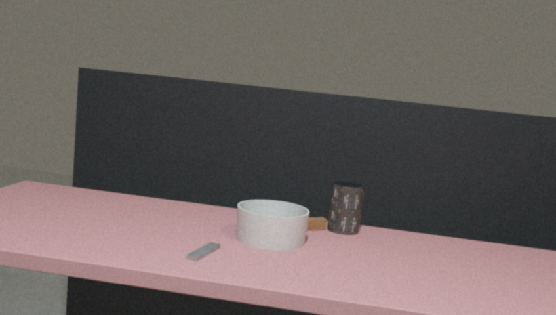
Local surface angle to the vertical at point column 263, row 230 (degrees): 2
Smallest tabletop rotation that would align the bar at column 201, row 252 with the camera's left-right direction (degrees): 70
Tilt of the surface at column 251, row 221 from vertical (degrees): 2
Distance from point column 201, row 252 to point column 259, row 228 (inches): 5.3
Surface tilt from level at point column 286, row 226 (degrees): 88
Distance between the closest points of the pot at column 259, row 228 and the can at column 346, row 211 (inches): 4.0
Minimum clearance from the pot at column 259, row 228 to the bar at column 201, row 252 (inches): 2.4
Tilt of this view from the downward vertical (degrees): 82
